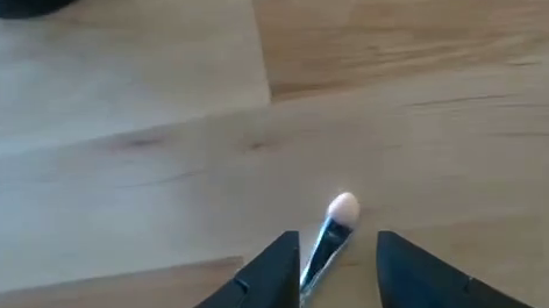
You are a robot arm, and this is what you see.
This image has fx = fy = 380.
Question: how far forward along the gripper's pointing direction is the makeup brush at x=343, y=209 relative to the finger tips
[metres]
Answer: 0.009 metres

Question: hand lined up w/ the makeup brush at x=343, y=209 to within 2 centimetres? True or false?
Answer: true

